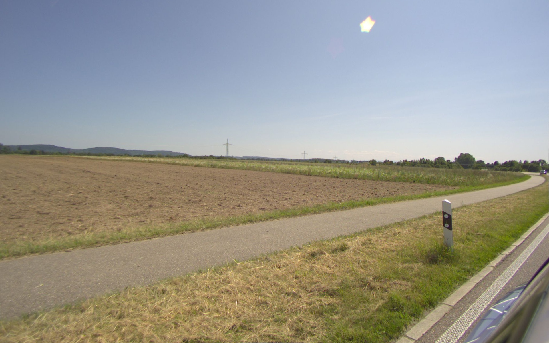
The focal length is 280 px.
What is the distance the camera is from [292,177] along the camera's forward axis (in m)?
36.4

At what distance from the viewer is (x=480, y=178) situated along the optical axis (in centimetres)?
3711

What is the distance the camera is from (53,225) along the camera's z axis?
27.7 ft

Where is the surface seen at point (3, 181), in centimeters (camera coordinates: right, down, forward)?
(-1926, 95, 2045)

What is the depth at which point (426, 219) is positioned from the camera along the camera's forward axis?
9.00 meters

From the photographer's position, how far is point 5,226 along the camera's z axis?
811cm

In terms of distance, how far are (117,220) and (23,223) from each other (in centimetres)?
249

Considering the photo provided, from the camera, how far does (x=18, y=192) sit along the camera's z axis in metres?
15.6

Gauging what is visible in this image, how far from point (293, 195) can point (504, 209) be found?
32.1 feet

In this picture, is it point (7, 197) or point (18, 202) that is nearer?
point (18, 202)

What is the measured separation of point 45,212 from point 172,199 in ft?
16.3

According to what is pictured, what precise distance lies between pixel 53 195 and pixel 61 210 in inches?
219

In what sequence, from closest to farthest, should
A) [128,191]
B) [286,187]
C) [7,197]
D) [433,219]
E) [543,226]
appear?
[543,226]
[433,219]
[7,197]
[128,191]
[286,187]

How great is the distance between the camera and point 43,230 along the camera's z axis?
7.83 m

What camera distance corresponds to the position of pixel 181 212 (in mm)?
11026

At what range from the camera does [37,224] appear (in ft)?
27.8

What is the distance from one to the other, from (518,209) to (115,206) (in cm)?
1587

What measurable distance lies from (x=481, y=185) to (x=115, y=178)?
36762 mm

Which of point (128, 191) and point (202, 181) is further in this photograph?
point (202, 181)

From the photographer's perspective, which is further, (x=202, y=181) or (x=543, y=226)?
(x=202, y=181)

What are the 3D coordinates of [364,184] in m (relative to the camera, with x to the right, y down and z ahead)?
(9.01, 1.53, 27.14)

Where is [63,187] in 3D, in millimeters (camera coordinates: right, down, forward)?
(-13815, 1206, 18947)

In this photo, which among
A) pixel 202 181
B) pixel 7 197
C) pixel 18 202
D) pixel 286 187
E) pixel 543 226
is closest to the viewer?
pixel 543 226
